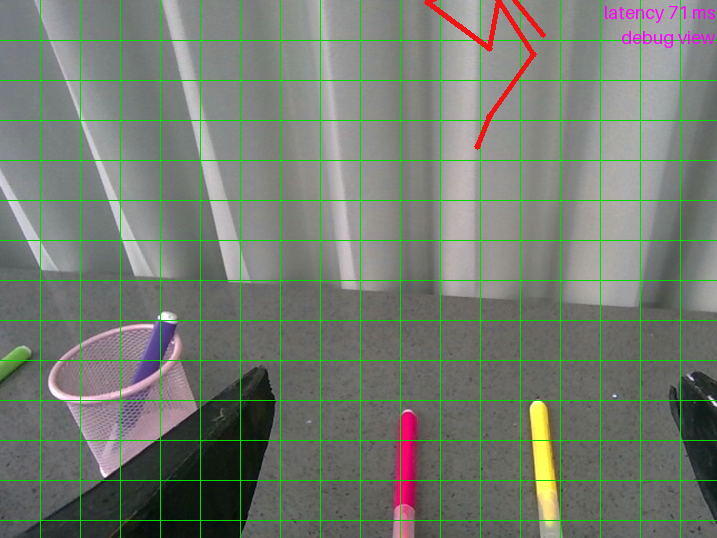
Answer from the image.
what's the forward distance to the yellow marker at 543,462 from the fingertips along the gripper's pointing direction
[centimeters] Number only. 18.8
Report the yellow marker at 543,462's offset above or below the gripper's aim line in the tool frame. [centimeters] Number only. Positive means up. -24.9
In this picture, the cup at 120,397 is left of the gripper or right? left
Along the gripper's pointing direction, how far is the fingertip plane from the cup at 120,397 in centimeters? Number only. 18.4
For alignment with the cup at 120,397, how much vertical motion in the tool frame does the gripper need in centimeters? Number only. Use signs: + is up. -17.7
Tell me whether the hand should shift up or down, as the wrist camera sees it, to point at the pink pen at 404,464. down
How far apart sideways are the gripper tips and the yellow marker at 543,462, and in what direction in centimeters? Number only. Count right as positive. 8.3
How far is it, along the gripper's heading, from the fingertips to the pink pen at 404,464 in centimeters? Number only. 19.0
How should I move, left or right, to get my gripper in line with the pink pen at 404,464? left
